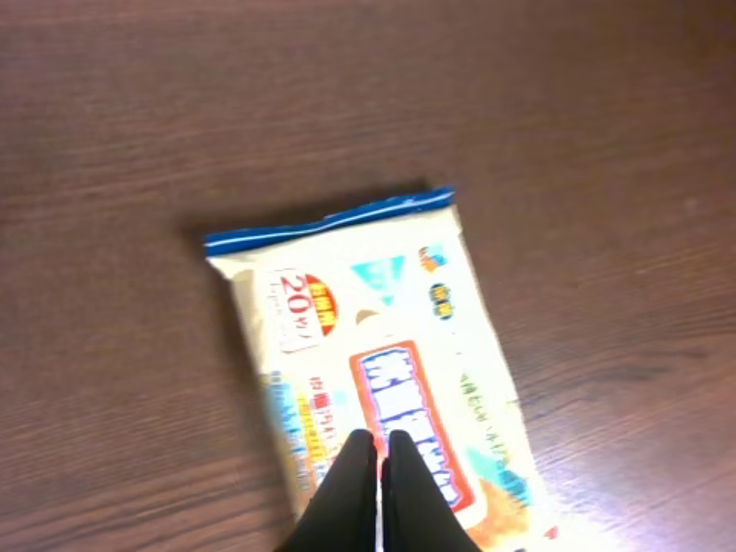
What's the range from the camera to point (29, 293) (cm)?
The depth is 24 centimetres.
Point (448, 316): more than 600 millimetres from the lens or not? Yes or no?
no
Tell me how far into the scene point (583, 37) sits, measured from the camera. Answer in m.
The camera is 0.37 metres from point (583, 37).
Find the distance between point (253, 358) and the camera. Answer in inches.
I'd say 10 inches.
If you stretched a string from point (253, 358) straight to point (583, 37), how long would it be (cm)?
My estimate is 33 centimetres.
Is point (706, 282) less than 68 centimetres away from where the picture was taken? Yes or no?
yes
